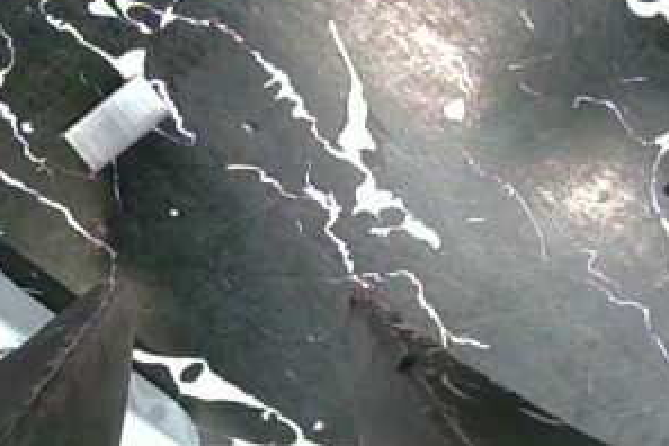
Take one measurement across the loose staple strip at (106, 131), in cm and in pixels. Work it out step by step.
Real span ~ 2.5 cm
Endpoints: (80, 153), (155, 92)
Apparent span = sqrt((155 - 80)**2 + (153 - 92)**2) = 97 px
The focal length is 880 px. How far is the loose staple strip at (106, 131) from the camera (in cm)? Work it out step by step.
Distance = focal length * real span / apparent span = 880 * 2.5 / 97 = 22.7 cm
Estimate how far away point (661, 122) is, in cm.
22.8
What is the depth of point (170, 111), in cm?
22.2
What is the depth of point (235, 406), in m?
0.24
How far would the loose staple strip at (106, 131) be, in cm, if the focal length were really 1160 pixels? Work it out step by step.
Distance = focal length * real span / apparent span = 1160 * 2.5 / 97 = 29.9 cm
